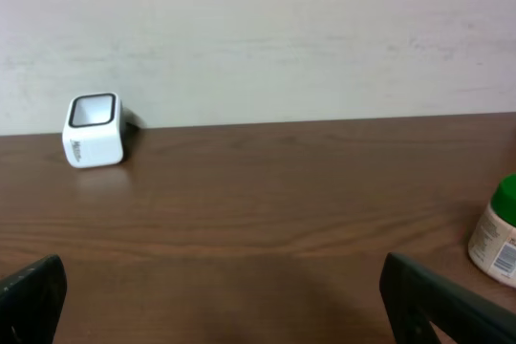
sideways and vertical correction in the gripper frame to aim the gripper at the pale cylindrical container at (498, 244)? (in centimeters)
right: 23.7 cm, down: 9.5 cm
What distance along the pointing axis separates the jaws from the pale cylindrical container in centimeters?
14.3 cm
